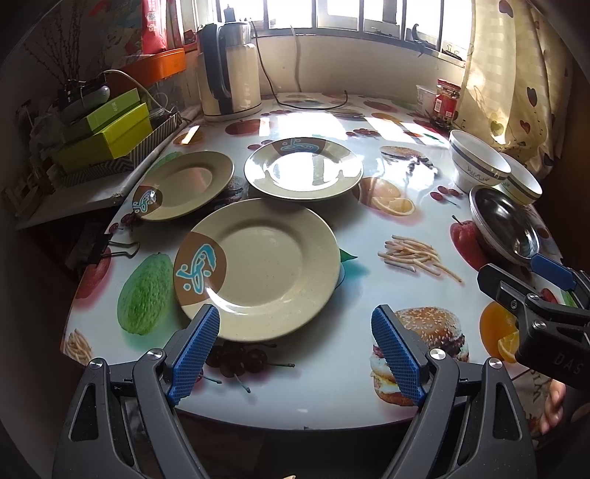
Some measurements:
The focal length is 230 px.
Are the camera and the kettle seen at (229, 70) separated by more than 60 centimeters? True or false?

False

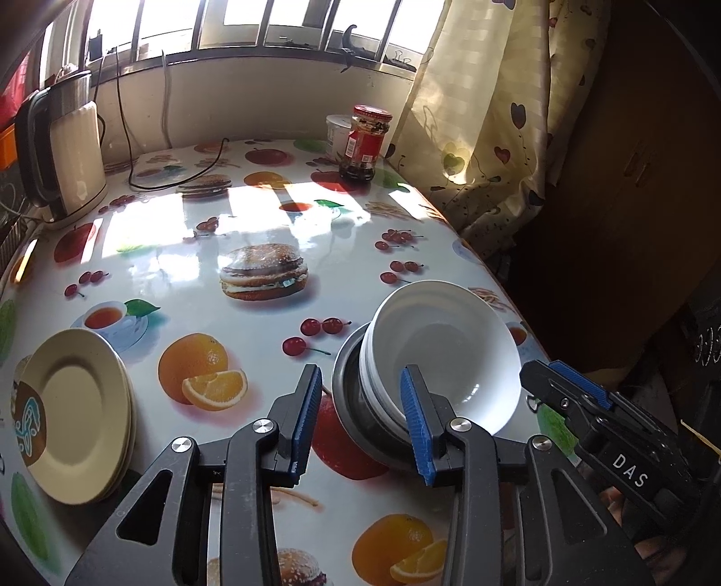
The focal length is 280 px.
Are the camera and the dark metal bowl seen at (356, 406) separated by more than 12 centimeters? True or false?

True

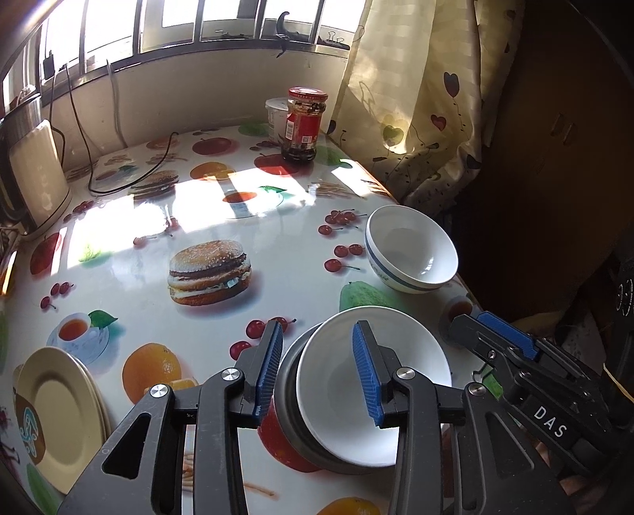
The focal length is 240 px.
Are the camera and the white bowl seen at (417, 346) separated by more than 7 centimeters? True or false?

True

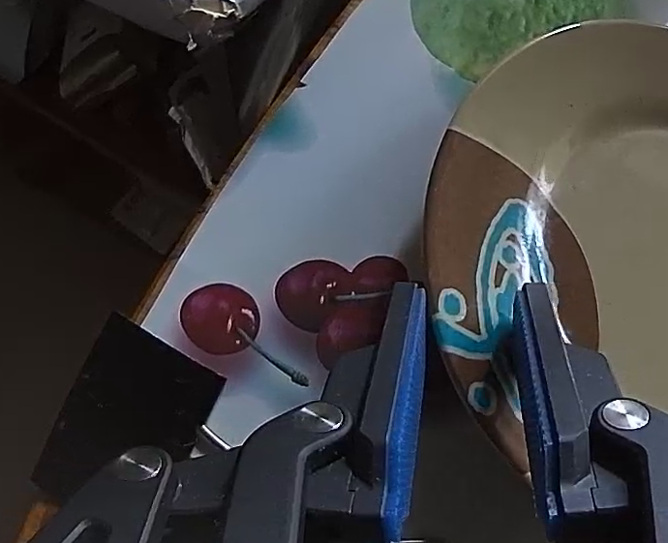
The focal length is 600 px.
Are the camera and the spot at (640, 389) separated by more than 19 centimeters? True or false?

False

